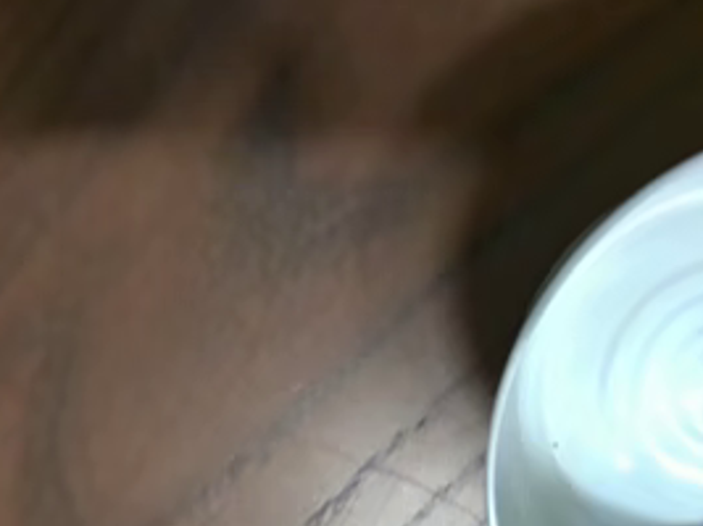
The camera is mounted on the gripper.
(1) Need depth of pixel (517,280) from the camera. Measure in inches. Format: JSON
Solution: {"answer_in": 7.3}
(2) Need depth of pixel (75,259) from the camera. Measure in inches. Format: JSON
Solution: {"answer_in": 7.3}
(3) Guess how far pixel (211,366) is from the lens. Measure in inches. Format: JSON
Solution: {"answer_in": 7.5}
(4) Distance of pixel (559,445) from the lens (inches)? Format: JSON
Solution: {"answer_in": 7.3}
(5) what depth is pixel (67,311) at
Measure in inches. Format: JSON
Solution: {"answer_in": 7.4}
